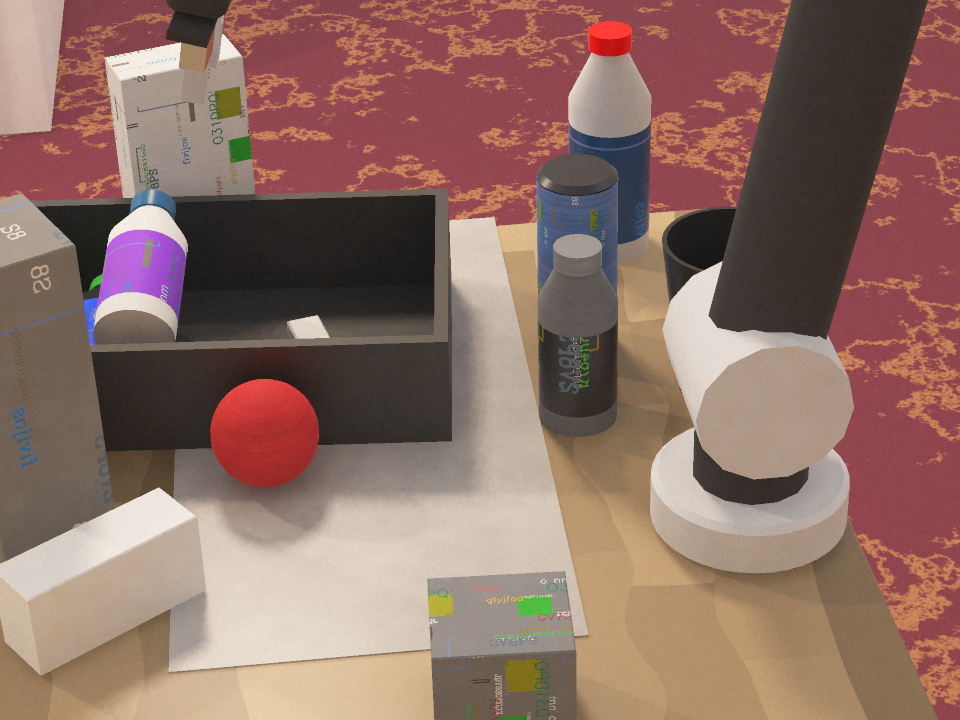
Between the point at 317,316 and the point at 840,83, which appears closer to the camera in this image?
the point at 840,83

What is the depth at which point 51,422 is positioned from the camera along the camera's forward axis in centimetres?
124.2

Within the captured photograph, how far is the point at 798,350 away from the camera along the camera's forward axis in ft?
3.85

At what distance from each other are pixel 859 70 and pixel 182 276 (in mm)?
493

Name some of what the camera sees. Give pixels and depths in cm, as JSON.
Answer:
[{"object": "bottle", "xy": [577, 341], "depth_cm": 132.8}]

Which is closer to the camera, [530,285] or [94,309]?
[94,309]

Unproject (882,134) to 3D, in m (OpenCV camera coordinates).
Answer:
(0.213, -0.119, 1.136)

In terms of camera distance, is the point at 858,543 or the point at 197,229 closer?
the point at 858,543

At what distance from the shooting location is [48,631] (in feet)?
3.86

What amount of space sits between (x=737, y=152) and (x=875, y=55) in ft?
6.80

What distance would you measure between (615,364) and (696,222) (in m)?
0.11

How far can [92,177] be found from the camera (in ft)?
10.32

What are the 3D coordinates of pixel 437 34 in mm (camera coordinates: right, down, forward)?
(-70, -537, 3539)

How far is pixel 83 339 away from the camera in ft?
4.03

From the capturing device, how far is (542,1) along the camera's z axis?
11.948ft

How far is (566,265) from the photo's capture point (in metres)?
1.31

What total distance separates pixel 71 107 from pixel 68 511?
84.98 inches

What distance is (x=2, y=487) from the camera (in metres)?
1.24
